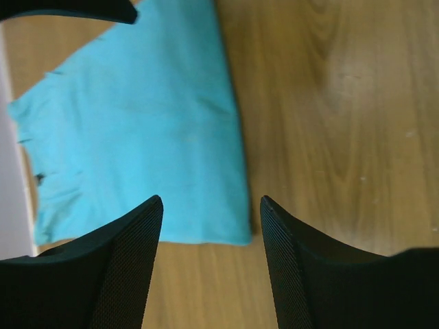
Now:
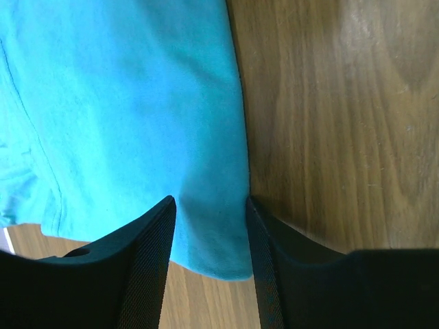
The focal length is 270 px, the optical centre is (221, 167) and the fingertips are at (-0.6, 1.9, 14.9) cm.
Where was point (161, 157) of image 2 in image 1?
[186, 167]
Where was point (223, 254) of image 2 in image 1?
[231, 226]
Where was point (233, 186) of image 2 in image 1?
[237, 180]
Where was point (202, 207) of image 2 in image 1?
[216, 196]
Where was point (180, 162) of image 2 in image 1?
[200, 168]
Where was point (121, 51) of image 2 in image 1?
[159, 96]
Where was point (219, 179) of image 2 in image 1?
[226, 179]
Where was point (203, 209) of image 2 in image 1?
[217, 198]
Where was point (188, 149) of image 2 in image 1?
[204, 160]
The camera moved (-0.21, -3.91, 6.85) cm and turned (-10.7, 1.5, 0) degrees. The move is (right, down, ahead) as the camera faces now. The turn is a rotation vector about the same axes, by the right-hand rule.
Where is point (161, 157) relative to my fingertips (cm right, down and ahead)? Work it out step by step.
Same point in image 1: (186, 167)
Lens distortion: small
Without the rotation = (186, 167) rotated by (10.7, -1.5, 0) degrees = (178, 116)
Parallax in y = 116 − 157 = -41 px
Pixels from centre = 116 − 167 = -51 px
Depth = (focal length × move down − pixels from centre × move ahead) / parallax = (270 × (-3.91) − (-51) × 6.85) / (-41) = (-1055.7 − (-349.35)) / (-41) = -706.35 / (-41) = 17.2 cm
Right of the camera = (x − centre x) × depth / focal length = (161 − 221) × 17.2 / 270 = -3.8 cm
Down from the camera = (y − centre y) × depth / focal length = (157 − 167) × 17.2 / 270 = -0.6 cm
Offset = (right, down, depth) − fingertips = (-3.8, -0.6, 17.2) − (-0.6, 1.9, 14.9) = (-3.2, -2.5, 2.3) cm
If I closed now, would that point be between the fingertips? no
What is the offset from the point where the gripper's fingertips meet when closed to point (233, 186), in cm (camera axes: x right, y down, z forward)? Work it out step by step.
Same point in image 1: (237, 180)
Lens distortion: small
Without the rotation = (237, 180) rotated by (10.7, -1.5, 0) degrees = (230, 129)
Parallax in y = 129 − 186 = -57 px
Pixels from centre = 129 − 167 = -38 px
Depth = (focal length × move down − pixels from centre × move ahead) / parallax = (270 × (-3.91) − (-38) × 6.85) / (-57) = (-1055.7 − (-260.3)) / (-57) = -795.4 / (-57) = 14.0 cm
Right of the camera = (x − centre x) × depth / focal length = (233 − 221) × 14.0 / 270 = 0.6 cm
Down from the camera = (y − centre y) × depth / focal length = (186 − 167) × 14.0 / 270 = 1.0 cm
Offset = (right, down, depth) − fingertips = (0.6, 1.0, 14.0) − (-0.6, 1.9, 14.9) = (1.2, -0.9, -0.9) cm
If I closed now, would that point be between the fingertips? maybe
